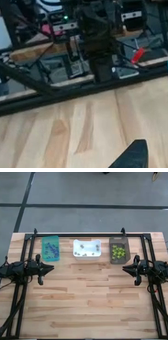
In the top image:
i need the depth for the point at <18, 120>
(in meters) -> 0.667 m.
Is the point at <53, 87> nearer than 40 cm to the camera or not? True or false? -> False.
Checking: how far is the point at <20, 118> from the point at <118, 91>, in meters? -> 0.219 m.
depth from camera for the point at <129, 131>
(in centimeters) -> 47.5 cm.
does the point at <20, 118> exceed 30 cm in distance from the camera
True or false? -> True.
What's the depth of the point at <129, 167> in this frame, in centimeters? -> 8.0 cm.
